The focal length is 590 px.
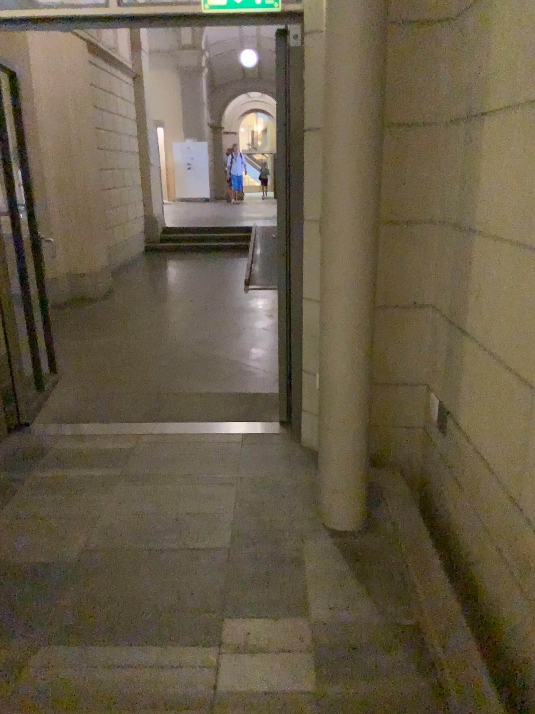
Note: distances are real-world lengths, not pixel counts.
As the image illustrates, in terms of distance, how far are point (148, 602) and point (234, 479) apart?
2.96 feet

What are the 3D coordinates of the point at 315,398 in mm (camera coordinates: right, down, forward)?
(251, 256, 3053)

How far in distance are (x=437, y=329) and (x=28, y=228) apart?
2574 millimetres

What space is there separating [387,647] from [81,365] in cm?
333

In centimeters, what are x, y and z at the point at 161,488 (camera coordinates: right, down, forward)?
(-51, 67, 286)

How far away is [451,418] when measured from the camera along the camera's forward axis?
2500mm

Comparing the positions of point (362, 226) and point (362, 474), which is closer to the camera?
point (362, 226)

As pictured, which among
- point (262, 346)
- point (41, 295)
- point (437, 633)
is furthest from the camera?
point (262, 346)

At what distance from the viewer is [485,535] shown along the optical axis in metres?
2.11

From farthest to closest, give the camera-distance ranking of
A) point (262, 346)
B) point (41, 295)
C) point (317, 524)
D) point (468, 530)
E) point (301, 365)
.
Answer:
point (262, 346)
point (41, 295)
point (301, 365)
point (317, 524)
point (468, 530)

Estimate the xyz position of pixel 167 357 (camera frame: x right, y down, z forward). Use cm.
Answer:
(-79, 6, 474)

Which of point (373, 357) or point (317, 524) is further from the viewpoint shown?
point (373, 357)

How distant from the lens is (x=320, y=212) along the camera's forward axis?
272 centimetres

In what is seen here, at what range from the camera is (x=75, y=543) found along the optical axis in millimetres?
2436

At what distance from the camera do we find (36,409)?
11.9ft

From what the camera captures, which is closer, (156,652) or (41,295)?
(156,652)

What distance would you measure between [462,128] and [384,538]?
5.48ft

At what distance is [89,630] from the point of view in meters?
1.98

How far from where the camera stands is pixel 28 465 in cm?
308

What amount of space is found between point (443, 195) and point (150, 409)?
2215 millimetres

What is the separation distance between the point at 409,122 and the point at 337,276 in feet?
2.91

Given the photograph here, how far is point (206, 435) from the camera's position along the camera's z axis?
342cm

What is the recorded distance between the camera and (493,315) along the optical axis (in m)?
2.03
